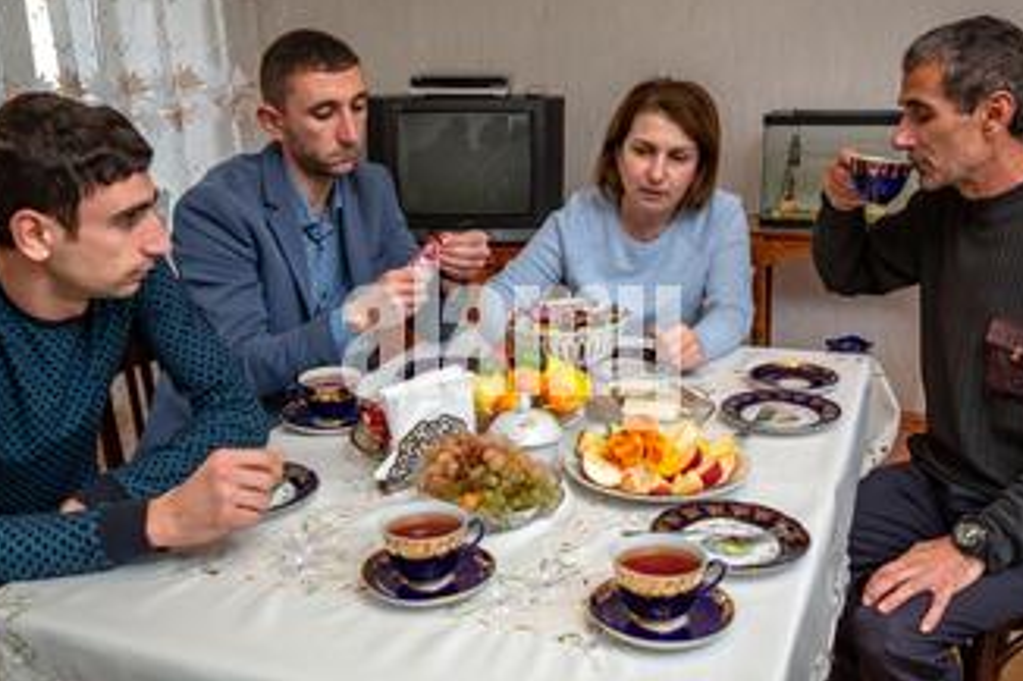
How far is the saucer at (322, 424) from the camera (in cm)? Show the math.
Edge pixels: (279, 414), (355, 424)
Physical size: about 10.7 cm
Size in pixels = sqrt((355 - 279)^2 + (424 - 414)^2) = 77 px
Focal length: about 1080 px
Depth = focal length * physical size / size in pixels = 1080 * 10.7 / 77 = 150.1 cm
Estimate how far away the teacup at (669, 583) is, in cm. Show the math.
Edge pixels: (612, 575), (725, 575)
Physical size: about 10.0 cm
Size in pixels = 725 - 612 = 113 px
Depth = focal length * physical size / size in pixels = 1080 * 10.0 / 113 = 95.6 cm
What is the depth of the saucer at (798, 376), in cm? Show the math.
Edge pixels: (747, 371), (839, 377)
Physical size: about 14.6 cm
Size in pixels = sqrt((839 - 747)^2 + (377 - 371)^2) = 92 px
Depth = focal length * physical size / size in pixels = 1080 * 14.6 / 92 = 171.4 cm
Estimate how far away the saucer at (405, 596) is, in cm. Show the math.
Edge pixels: (359, 578), (494, 572)
Physical size: about 13.3 cm
Size in pixels = sqrt((494 - 359)^2 + (578 - 572)^2) = 135 px
Depth = focal length * physical size / size in pixels = 1080 * 13.3 / 135 = 106.4 cm
